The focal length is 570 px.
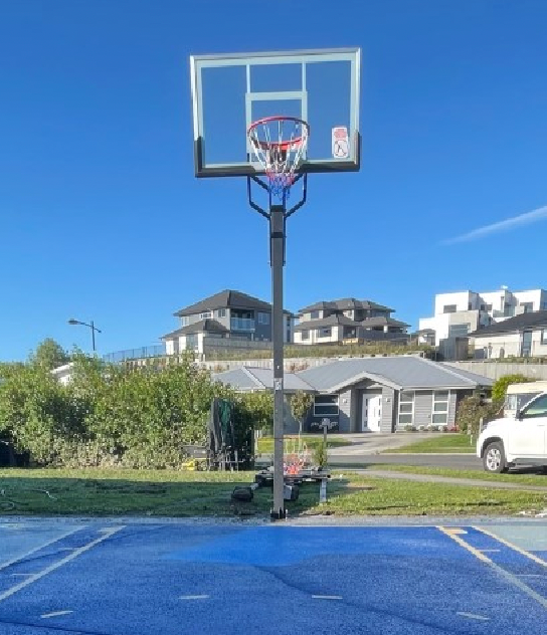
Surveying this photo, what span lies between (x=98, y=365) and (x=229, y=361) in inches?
921

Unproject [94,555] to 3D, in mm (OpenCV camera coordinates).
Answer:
(-2031, 2693, 6234)

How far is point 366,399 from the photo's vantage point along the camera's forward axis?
32322 millimetres

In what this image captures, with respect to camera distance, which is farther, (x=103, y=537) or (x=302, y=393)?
(x=302, y=393)

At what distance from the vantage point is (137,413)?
680 inches

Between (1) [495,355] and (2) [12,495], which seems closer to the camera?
(2) [12,495]

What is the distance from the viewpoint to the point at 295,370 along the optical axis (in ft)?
128

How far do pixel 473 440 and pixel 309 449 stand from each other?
12.5m

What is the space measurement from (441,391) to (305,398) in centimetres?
725

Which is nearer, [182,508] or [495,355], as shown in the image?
[182,508]

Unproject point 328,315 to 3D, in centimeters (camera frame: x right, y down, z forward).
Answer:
(715, -12, 7500)

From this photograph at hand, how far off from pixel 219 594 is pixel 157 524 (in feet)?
11.0

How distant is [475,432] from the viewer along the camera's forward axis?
26156mm

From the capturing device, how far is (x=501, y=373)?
35472mm

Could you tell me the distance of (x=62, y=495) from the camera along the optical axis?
10.6 metres

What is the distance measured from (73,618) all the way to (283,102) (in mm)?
7283

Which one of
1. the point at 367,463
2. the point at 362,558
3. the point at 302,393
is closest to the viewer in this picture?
the point at 362,558

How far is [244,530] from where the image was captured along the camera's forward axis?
754cm

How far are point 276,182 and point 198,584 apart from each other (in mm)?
5602

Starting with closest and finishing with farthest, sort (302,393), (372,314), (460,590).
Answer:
(460,590), (302,393), (372,314)

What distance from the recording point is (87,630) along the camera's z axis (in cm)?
407

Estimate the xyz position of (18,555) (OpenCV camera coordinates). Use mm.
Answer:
(-2900, 2707, 6236)

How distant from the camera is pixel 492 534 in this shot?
7.15m
